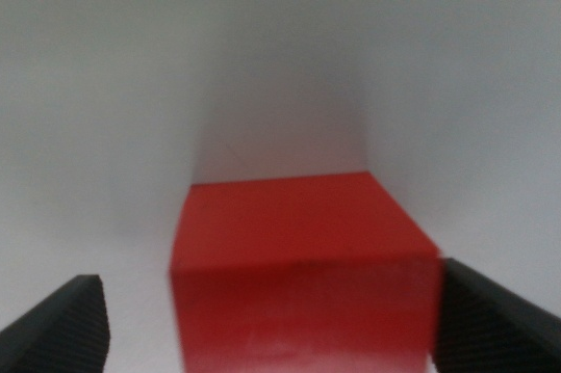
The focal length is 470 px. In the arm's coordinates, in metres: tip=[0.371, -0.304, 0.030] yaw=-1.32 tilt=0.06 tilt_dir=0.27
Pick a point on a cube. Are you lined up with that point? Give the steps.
Cube: pixel (301, 270)
Where the gripper would land: (263, 302)
Offset right in the picture: about 0.007 m
Offset up in the picture: about 0.021 m
Picture right, in the arm's axes = (cos(yaw), sin(yaw)) = (cos(-1.32), sin(-1.32)) = (0.248, -0.969)
Picture up, in the arm's axes = (-sin(yaw), cos(yaw)) = (0.969, 0.248)
Move = offset right * picture right + offset up * picture up = 0.007 * (0.248, -0.969) + 0.021 * (0.969, 0.248) = (0.022, -0.002) m
Goal = tip + move = (0.371, -0.304) + (0.022, -0.002) = (0.393, -0.306) m
Distance to move = sqrt(0.022^2 + (-0.002)^2) = 0.022 m
Lined up (within 0.02 m)? 0.022 >= 0.02, so no
